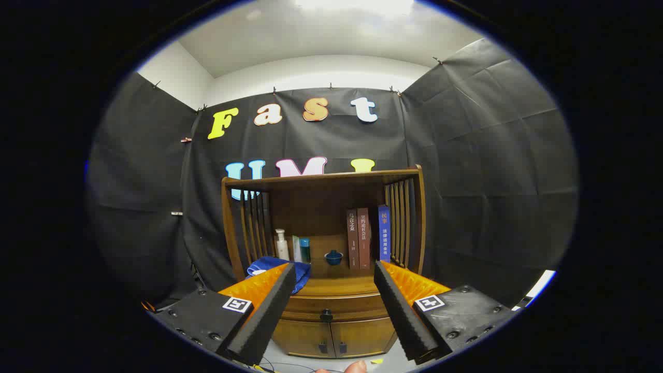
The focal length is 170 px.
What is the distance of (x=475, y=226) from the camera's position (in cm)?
65.3

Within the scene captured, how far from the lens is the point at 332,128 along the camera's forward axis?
120.7 cm

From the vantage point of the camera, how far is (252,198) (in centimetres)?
62.7

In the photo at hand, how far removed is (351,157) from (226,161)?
96.1 cm

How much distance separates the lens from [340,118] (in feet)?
4.022

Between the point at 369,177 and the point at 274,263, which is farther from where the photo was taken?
the point at 274,263

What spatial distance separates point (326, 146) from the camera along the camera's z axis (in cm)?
117.9

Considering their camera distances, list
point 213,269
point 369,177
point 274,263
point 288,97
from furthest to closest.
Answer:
1. point 288,97
2. point 213,269
3. point 274,263
4. point 369,177

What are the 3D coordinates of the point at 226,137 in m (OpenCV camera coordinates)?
(-0.892, -0.527, 1.112)

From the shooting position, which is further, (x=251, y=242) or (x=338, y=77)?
(x=338, y=77)

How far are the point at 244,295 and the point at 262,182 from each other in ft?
1.272

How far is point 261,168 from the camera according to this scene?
1.117 m

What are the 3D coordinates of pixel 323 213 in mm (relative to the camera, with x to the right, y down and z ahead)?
(-53, 104, 756)

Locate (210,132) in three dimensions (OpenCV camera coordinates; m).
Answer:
(-1.106, -0.614, 1.098)

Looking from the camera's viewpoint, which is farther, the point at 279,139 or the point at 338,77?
the point at 338,77

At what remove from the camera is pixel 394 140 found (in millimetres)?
1229

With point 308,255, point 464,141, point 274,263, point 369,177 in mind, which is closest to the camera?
point 369,177

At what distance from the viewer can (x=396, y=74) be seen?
4.637ft

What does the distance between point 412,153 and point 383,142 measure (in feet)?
0.835

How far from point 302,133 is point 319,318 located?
125.6cm

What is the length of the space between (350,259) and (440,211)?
2.331 feet

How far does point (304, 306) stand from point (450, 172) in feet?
3.461

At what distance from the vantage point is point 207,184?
103.5 cm
